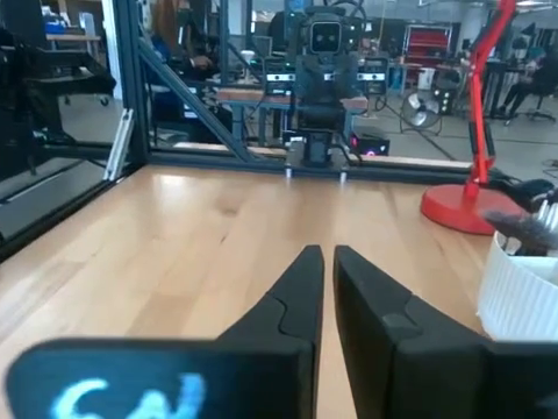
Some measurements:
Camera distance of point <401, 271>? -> About 0.453m from the camera.
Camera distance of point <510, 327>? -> About 0.303m from the camera.
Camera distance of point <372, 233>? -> About 0.548m from the camera.
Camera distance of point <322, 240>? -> About 0.520m from the camera.
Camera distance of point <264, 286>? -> About 0.410m from the camera.
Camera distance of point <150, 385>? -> About 0.035m from the camera.
